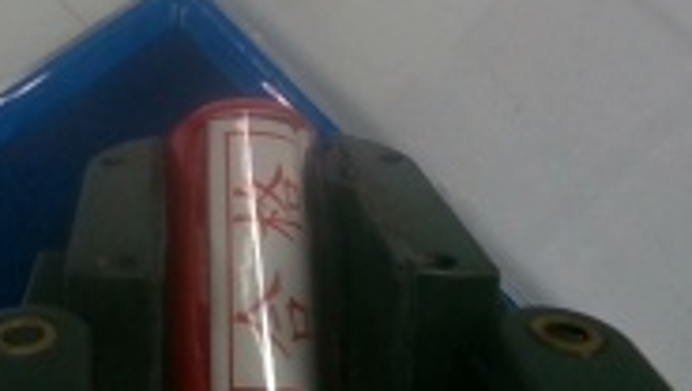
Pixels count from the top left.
Operator: Estimate the real-world distance between the surface at x=385, y=174 and the surface at x=347, y=268. Give it in centimeters. Digits only.
Robot: 1.2
Operator: Depth to the surface at x=366, y=321, please. Give it in centimeters. Digits only.
Robot: 8.4
Operator: Less than 10 cm between the lens and the surface at x=389, y=317?
Robot: Yep
Operator: Can you see whether the surface at x=125, y=50 or the surface at x=347, y=268 is farther from the camera?
Robot: surface at x=125, y=50
Operator: When you look at this photo, can you tell me which of the two, the surface at x=92, y=253 or the surface at x=118, y=20, is positioned farther away from the camera that took it?
Robot: surface at x=118, y=20
Operator: Tell me how far into the scene the surface at x=385, y=174 sits, measured from the camera. Give it in centimeters. Digits only.
Robot: 9.4
